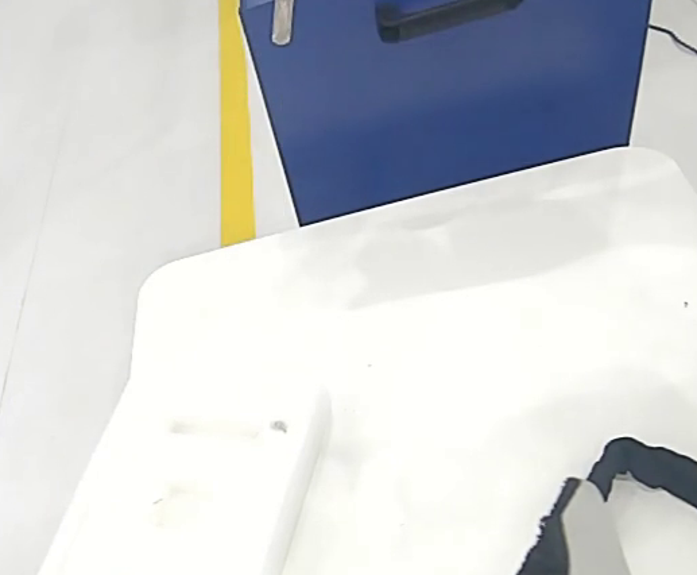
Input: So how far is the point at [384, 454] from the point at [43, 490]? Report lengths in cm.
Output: 105.8 centimeters
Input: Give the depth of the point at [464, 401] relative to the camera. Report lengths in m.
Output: 0.597 meters
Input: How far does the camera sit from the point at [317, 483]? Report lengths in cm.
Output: 55.9 centimeters
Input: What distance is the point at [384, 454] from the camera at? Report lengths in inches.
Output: 22.4 inches
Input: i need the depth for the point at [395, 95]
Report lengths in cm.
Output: 80.2 centimeters
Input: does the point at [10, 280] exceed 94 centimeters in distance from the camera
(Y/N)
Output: Y
